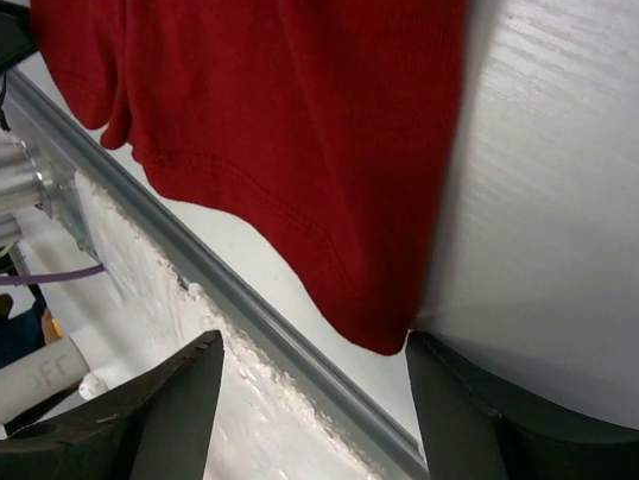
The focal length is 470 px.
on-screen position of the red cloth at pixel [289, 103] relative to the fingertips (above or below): Above
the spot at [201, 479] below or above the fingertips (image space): Below
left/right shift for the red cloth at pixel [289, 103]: Left: 6 millimeters
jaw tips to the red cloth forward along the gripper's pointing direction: 46 millimeters
